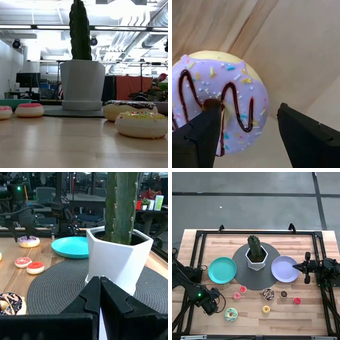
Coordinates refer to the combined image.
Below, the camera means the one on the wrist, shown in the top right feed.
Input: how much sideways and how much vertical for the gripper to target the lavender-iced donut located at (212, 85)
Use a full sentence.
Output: Lining the jaws up with the lavender-iced donut located at (212, 85) requires a translation of 2.6 cm to the left and 2.3 cm up.
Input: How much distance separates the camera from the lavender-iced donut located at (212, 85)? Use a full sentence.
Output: From the viewpoint of this photo, the lavender-iced donut located at (212, 85) is 9.6 cm away.
